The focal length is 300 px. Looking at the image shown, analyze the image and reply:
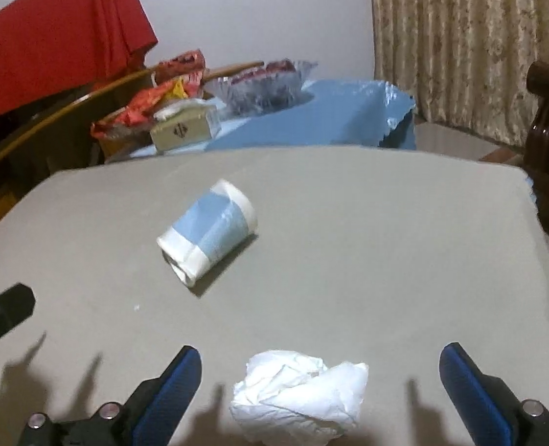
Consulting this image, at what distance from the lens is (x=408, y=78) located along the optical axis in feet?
6.304

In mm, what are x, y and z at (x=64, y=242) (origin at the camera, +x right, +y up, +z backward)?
(-306, -17, -356)

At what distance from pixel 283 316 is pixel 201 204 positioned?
0.114m

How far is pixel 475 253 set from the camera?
0.611 feet

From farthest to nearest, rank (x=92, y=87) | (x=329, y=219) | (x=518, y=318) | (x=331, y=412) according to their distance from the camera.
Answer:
(x=92, y=87) → (x=329, y=219) → (x=518, y=318) → (x=331, y=412)

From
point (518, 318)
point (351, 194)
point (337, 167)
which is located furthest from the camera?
point (337, 167)

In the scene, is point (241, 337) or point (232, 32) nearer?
point (241, 337)

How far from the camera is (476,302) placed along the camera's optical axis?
0.500 ft

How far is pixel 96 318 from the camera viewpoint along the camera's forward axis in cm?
21.5

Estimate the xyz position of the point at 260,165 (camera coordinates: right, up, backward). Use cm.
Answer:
(-1.9, 7.3, -37.7)

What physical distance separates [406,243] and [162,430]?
0.655ft

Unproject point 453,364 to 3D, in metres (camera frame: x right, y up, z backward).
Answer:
(0.060, -0.048, -0.081)

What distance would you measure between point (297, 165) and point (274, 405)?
29.3 cm

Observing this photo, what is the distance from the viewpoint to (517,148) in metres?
1.393

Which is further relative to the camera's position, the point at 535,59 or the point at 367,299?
the point at 535,59

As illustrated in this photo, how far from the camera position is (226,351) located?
6.58 inches

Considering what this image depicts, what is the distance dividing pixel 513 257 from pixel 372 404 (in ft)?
0.517

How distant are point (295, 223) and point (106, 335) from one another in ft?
0.603

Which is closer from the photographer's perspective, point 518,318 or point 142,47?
point 518,318

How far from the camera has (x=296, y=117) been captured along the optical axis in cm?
54.5

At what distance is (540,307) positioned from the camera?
0.133 metres

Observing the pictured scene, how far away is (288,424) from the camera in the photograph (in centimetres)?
9.2

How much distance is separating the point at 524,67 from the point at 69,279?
2113mm
